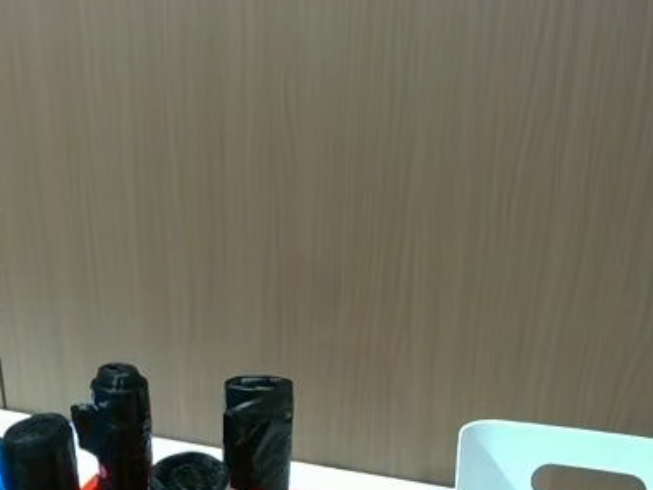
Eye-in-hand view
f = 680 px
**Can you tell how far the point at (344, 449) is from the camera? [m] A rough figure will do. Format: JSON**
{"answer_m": 0.64}

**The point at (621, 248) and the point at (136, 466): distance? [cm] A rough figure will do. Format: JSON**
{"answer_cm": 40}

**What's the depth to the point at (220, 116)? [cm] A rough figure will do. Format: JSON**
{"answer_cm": 60}

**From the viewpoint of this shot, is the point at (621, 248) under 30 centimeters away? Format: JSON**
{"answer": false}

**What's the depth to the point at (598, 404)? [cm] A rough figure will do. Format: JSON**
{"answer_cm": 58}

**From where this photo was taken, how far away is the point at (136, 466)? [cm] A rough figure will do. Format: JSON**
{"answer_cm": 45}

